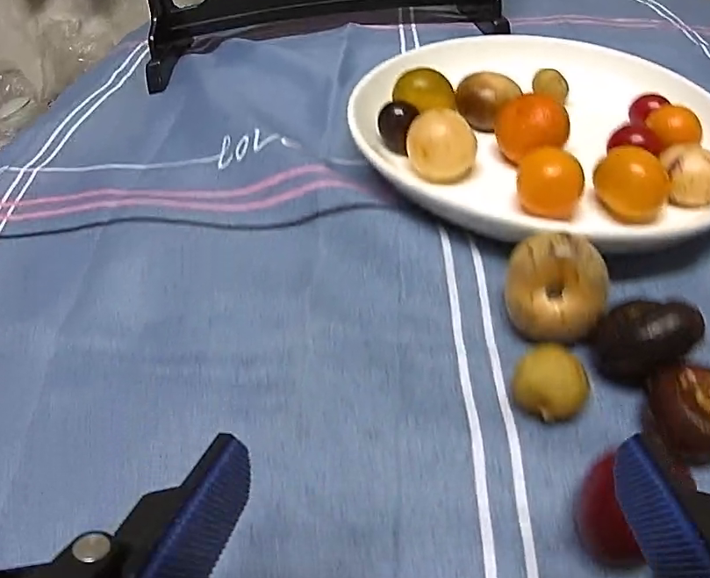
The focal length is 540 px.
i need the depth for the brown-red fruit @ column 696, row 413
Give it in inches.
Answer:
6.2 inches
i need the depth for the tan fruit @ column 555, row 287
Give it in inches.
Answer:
8.0 inches
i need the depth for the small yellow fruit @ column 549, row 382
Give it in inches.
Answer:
7.1 inches
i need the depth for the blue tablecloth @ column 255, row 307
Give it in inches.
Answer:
9.7 inches
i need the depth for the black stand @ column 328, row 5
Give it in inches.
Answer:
19.9 inches
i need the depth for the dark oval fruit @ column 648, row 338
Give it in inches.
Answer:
6.9 inches
